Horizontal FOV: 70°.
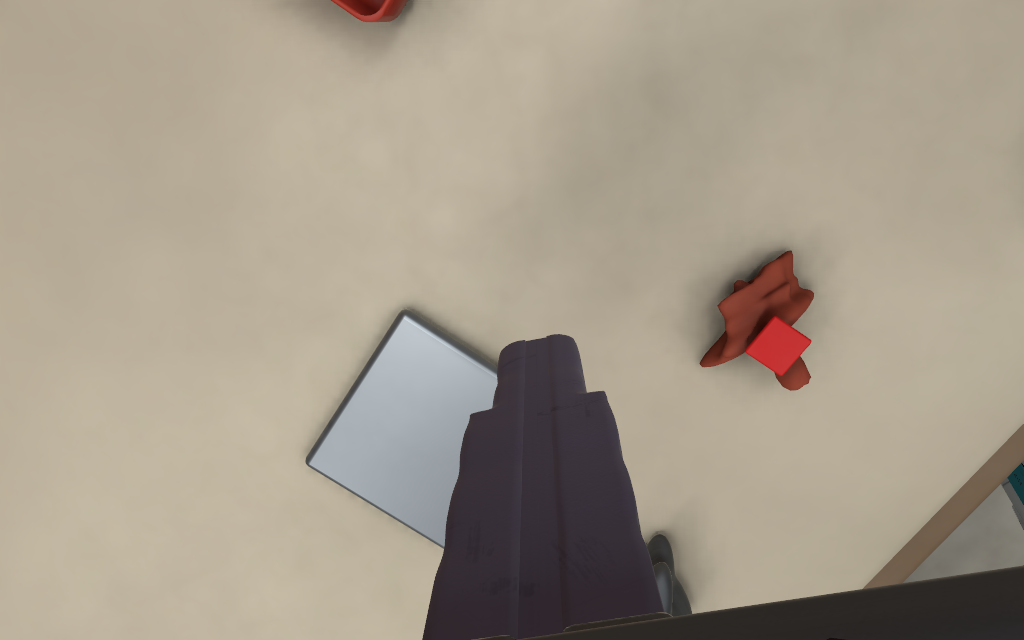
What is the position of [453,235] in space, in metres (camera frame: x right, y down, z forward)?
(-0.036, -0.051, 0.443)

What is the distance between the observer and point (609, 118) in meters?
0.418

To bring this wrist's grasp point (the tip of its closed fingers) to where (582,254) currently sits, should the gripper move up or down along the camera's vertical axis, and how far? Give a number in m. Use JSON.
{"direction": "up", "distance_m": 0.056}

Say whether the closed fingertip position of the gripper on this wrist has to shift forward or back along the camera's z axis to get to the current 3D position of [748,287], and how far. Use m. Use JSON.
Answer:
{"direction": "forward", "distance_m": 0.209}

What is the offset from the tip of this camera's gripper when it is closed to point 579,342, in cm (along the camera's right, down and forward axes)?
(3.3, -0.2, 24.9)

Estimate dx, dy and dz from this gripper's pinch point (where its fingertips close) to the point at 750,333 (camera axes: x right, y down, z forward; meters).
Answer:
(0.126, -0.009, 0.206)

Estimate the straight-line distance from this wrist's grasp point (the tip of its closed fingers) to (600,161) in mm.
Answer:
247

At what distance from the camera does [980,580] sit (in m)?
0.071

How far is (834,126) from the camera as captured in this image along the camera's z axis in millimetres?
412

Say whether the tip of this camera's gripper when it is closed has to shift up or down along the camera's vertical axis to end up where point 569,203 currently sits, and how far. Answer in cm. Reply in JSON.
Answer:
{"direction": "up", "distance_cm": 8.6}

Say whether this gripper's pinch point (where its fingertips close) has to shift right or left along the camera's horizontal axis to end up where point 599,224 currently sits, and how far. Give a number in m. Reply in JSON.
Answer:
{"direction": "right", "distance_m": 0.043}

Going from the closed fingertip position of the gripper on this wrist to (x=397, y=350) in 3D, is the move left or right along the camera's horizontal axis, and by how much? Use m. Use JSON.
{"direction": "left", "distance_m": 0.081}

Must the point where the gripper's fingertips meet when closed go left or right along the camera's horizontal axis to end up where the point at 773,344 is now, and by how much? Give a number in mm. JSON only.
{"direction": "right", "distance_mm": 134}

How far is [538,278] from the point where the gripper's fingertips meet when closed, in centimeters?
24.3

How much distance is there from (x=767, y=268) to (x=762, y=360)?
0.055m

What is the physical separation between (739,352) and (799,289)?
53mm

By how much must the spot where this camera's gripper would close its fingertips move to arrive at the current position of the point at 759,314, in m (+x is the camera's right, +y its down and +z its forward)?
(0.132, -0.019, 0.209)

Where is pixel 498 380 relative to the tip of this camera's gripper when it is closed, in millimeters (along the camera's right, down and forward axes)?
(-12, -1, -25)

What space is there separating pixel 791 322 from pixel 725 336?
0.046 m

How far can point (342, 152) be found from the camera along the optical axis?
1.420ft
